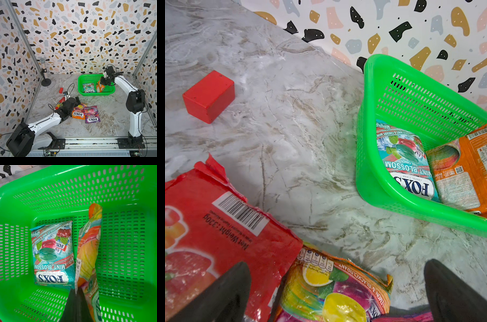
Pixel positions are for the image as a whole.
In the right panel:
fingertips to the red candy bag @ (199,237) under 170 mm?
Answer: Yes.
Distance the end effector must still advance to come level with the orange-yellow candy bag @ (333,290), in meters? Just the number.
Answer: 0.046
